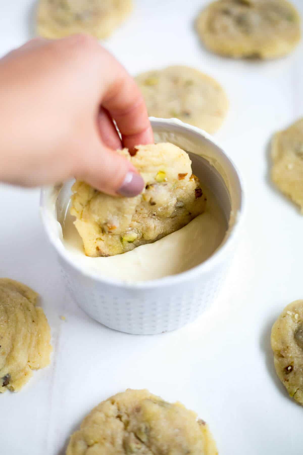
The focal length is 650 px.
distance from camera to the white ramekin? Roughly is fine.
273 millimeters
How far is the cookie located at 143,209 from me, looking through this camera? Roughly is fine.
295 millimeters
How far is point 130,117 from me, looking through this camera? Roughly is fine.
289 millimeters
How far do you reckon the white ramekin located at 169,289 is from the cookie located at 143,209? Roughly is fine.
42 millimeters
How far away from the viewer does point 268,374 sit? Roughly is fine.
312 millimeters
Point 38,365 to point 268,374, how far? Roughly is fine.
110 millimeters
